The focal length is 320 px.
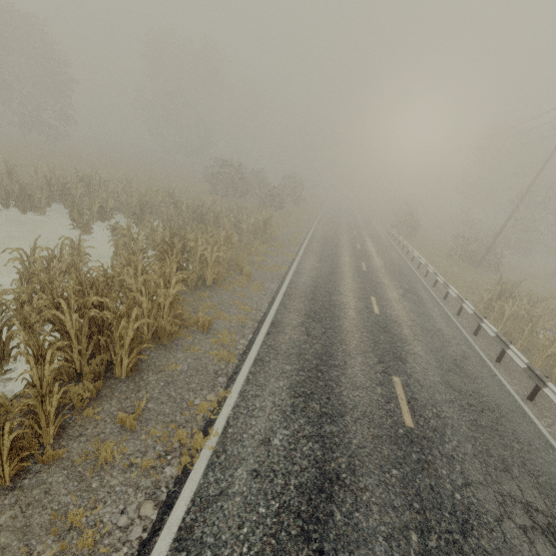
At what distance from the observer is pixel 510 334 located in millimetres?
13842

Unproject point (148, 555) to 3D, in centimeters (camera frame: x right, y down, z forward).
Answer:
(-152, 324, 353)

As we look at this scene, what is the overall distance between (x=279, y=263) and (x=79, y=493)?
12.9m

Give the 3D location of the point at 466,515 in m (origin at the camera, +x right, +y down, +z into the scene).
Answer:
(2.93, 3.72, 4.98)

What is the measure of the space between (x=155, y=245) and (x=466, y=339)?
11.7m

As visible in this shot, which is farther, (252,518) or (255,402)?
(255,402)

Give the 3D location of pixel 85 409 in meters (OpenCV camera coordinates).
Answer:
(-3.34, 2.29, 5.28)

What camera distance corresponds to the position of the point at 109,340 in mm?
5908

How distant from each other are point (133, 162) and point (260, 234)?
2878 cm

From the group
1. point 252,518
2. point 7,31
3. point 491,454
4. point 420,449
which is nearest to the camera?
point 252,518

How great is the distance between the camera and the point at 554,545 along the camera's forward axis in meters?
4.94

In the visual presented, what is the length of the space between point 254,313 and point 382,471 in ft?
19.2

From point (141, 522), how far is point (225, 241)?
10.2 meters

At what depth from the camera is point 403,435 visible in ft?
20.6

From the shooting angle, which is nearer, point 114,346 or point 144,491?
point 144,491

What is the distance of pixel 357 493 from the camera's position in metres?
4.85

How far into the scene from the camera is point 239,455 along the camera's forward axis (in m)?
5.01

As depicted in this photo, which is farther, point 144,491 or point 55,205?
point 55,205

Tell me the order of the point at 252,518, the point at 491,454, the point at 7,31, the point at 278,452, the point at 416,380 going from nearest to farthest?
the point at 252,518
the point at 278,452
the point at 491,454
the point at 416,380
the point at 7,31
